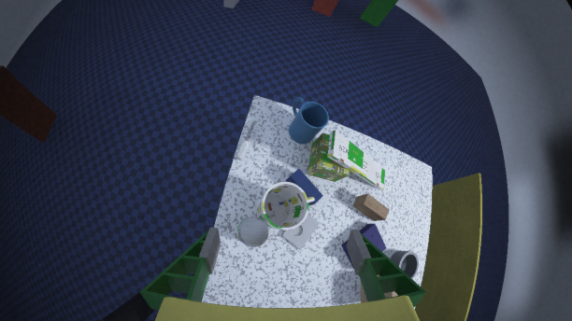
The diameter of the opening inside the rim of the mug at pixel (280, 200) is 0.083 m.
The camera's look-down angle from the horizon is 67°.
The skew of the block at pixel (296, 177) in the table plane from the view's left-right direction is 46°.
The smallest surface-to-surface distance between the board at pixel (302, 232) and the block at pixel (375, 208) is 0.113 m.
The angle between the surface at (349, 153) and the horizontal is 25°.
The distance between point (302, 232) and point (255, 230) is 0.179 m.
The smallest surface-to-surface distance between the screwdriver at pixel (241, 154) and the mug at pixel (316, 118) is 0.092 m.
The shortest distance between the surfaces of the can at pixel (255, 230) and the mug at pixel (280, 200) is 0.007 m.
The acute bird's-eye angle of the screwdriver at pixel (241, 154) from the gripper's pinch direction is 73°.
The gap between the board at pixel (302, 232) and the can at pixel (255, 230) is 0.055 m.
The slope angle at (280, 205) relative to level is 0°.
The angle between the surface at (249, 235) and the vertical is 90°.
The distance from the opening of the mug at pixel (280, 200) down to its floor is 0.109 m.
